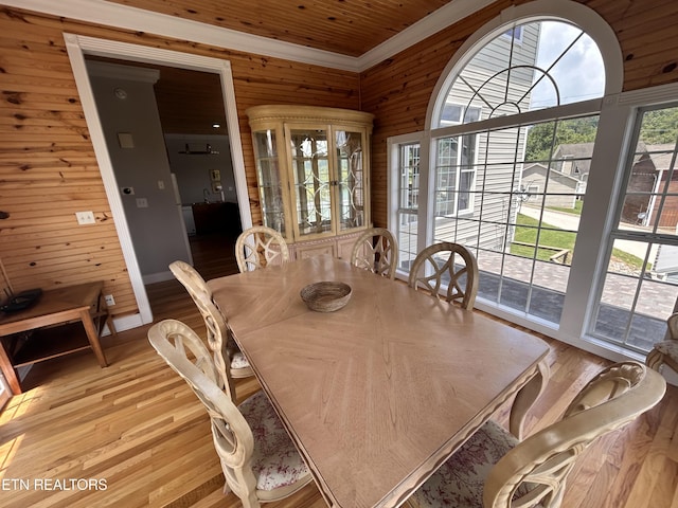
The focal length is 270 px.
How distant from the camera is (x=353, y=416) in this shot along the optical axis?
764 millimetres

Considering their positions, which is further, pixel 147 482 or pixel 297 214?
pixel 297 214

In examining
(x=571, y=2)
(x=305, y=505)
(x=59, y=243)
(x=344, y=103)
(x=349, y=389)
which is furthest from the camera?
(x=344, y=103)

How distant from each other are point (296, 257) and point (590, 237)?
2524mm

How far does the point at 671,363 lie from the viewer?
4.69 ft

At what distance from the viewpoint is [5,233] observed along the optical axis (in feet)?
7.14

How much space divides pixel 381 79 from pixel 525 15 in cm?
154

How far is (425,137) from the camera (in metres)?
2.88

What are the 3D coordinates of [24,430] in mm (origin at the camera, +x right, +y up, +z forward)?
(-1894, -1063, 1647)

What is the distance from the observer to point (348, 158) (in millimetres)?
3207

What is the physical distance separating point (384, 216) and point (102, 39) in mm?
3154

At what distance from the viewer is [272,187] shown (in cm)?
299

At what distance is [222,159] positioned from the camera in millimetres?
8148

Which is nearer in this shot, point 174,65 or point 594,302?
point 594,302

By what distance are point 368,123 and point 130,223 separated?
3385 mm

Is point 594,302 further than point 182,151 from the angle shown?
No

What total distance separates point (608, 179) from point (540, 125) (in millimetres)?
688

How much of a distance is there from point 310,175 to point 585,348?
114 inches

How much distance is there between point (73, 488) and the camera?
4.35 feet

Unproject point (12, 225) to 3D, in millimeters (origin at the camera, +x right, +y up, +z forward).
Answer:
(-2616, 225, 2188)

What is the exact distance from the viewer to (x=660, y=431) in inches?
58.4

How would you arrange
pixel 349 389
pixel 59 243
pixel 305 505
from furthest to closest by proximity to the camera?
pixel 59 243, pixel 305 505, pixel 349 389

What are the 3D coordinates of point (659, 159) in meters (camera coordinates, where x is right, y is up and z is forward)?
(2.01, 0.60, 1.72)
